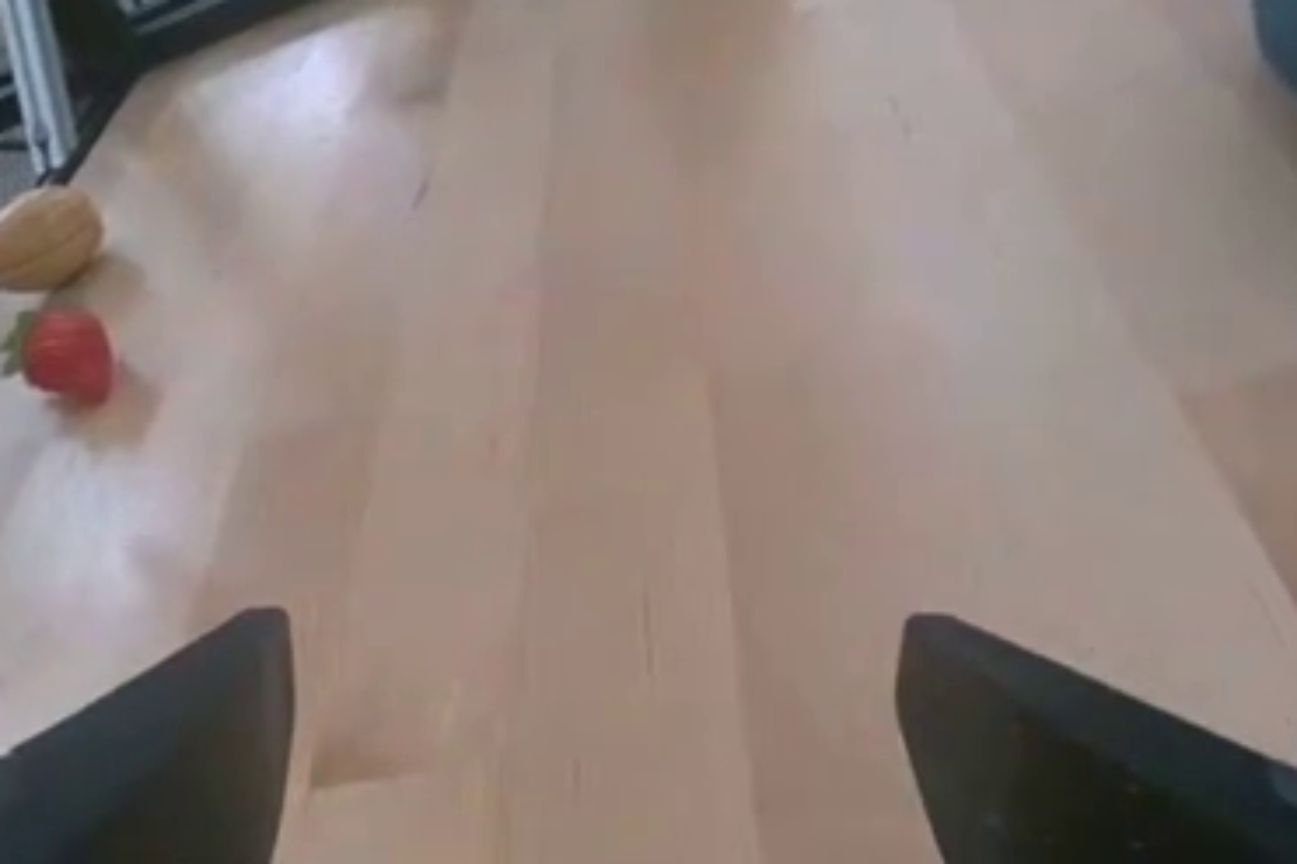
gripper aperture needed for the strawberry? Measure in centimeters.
Roughly 3.8 cm.
